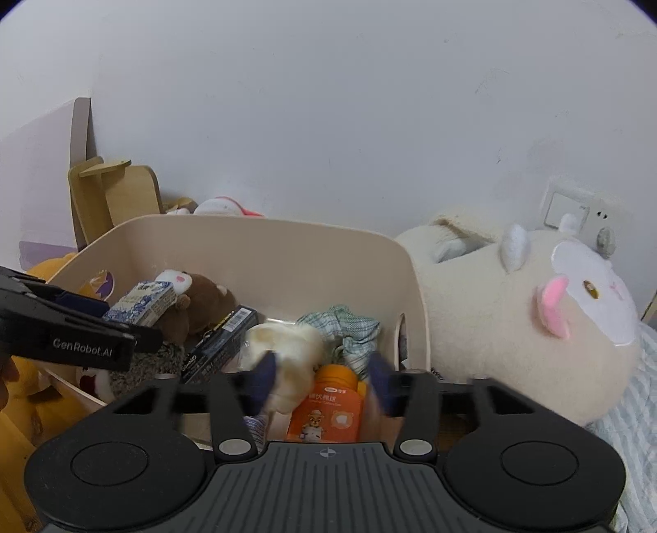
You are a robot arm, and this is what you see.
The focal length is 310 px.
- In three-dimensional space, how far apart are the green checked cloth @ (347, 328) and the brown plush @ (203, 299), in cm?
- That's roughly 13.8 centimetres.
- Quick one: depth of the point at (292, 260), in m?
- The camera is 0.284 metres from the point at (292, 260).
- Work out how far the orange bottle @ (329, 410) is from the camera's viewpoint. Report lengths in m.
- Close to 0.205 metres.
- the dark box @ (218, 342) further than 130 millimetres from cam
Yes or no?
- Yes.
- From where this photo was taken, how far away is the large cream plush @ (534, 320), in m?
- I'd estimate 0.169 metres.
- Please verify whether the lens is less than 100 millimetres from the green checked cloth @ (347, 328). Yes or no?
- No.
